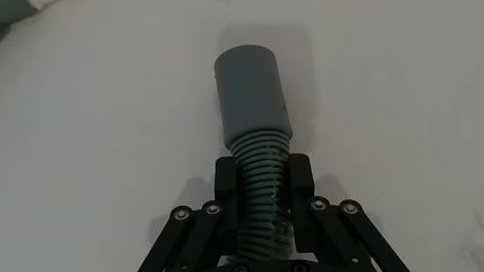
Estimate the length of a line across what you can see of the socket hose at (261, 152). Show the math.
Actual size: about 2.2 cm
Edges: (232, 156), (289, 149)
Size in the image = sqrt((289 - 232)^2 + (156 - 149)^2) = 57 px
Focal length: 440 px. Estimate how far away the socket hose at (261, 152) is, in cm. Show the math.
Distance from the camera = focal length * actual size / size in the image = 440 * 2.2 / 57 = 17.0 cm
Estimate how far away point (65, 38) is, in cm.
23.4
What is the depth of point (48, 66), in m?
0.23
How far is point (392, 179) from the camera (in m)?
0.19
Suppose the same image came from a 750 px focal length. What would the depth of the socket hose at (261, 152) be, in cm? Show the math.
Distance from the camera = focal length * actual size / size in the image = 750 * 2.2 / 57 = 28.9 cm
